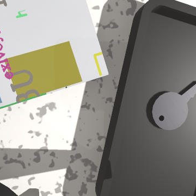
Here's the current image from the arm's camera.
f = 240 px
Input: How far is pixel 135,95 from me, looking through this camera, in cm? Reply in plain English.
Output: In camera coordinates, pixel 135,95 has a depth of 16.6 centimeters.
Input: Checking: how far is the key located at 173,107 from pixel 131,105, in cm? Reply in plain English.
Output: Going straight from the key located at 173,107 to pixel 131,105 covers 3.0 centimeters.
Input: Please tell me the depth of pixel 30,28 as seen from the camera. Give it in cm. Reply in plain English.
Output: Pixel 30,28 lies at roughly 14.3 centimeters from the camera.
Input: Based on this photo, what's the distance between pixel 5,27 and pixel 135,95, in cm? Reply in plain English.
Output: Pixel 5,27 and pixel 135,95 sit about 9.0 centimeters from each other.
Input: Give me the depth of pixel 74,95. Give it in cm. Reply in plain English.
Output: The distance between the lens and pixel 74,95 is 16.4 centimeters.
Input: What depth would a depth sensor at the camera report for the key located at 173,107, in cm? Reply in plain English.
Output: The distance between the camera and the key located at 173,107 comes out to 16.7 centimeters.
